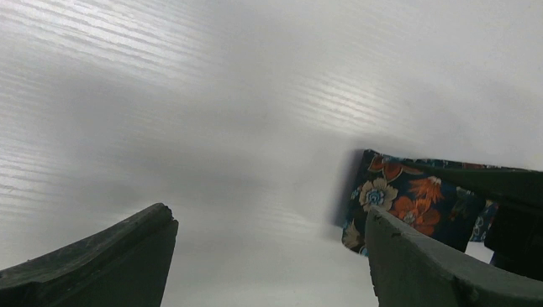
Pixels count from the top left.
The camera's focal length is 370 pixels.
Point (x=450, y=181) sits 22cm from the camera.
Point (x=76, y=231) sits 19cm from the camera.
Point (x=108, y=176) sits 19cm from the camera.
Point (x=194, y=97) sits 20cm from the camera.
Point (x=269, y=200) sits 24cm from the camera.
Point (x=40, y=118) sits 17cm from the camera.
